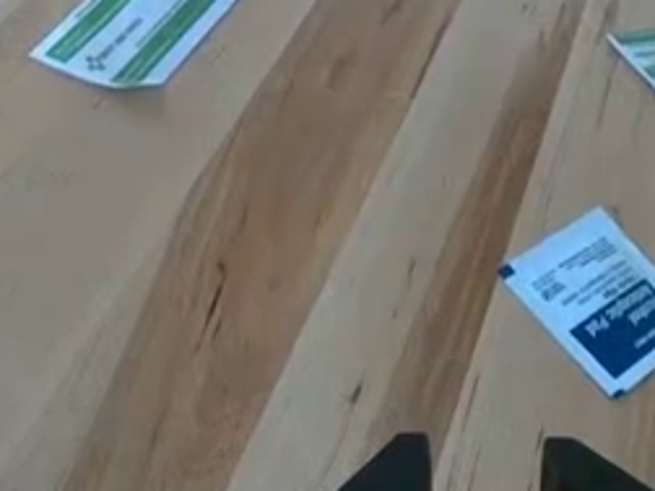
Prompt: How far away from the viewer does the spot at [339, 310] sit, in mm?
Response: Approximately 223 mm.

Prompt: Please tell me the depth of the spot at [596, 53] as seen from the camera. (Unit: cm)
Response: That's 31.4 cm.

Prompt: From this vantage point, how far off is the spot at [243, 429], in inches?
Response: Maybe 7.8 in.

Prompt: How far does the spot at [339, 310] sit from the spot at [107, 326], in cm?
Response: That's roughly 5.8 cm.

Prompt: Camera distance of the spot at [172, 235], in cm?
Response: The camera is 22.7 cm from the spot at [172, 235].

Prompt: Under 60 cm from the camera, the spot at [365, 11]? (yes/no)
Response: Yes

